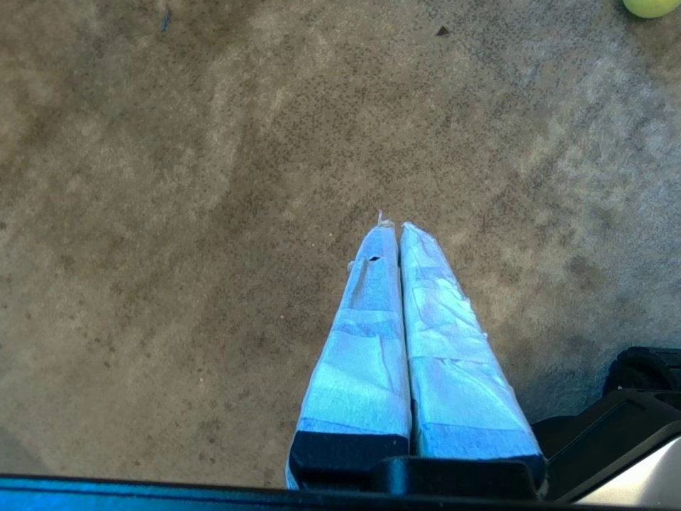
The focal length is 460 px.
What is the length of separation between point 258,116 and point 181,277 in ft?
0.696

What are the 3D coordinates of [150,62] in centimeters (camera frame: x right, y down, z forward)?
(-21.9, -22.3, 53.7)

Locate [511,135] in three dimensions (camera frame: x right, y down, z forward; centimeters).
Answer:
(20.0, -14.0, 53.1)

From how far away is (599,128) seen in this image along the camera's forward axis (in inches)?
20.74

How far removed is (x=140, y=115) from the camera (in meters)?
0.543

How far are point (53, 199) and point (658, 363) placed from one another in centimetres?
69.4

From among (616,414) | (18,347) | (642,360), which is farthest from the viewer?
(18,347)

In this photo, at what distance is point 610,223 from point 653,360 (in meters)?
0.163

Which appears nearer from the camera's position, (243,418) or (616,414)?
(616,414)

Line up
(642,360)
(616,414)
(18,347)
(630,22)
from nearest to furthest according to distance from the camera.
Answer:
(616,414), (642,360), (630,22), (18,347)

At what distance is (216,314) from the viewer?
1.834 feet

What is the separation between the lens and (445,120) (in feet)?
1.745

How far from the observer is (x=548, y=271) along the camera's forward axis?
1.781 ft

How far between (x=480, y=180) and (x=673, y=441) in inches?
12.79

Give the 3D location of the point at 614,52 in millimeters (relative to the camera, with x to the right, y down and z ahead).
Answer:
(316, -234, 519)

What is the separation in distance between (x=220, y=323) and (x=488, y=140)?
15.17 inches

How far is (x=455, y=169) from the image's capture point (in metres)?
0.536

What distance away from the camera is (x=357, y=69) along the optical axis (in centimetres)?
53.1

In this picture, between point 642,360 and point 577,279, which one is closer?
point 642,360

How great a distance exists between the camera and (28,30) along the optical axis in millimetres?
539

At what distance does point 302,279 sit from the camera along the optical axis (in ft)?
1.813
